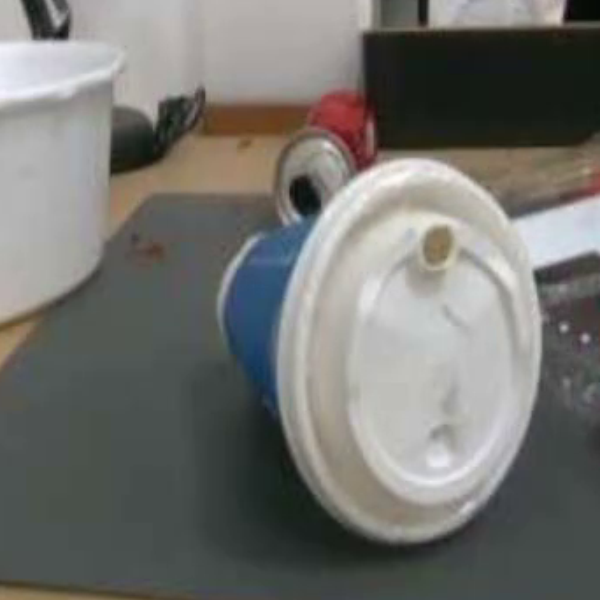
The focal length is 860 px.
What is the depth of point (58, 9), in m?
0.728
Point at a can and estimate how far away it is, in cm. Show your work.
Position in the image: (379, 320)
Endpoints: (280, 422), (533, 282)
Span in pixels = sqrt((533 - 280)**2 + (422 - 282)**2) = 289 px
Physical span ~ 8.7 cm
Depth = focal length * physical span / span in pixels = 860 * 8.7 / 289 = 25.9 cm
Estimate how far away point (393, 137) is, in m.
0.736
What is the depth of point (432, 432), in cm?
25.5
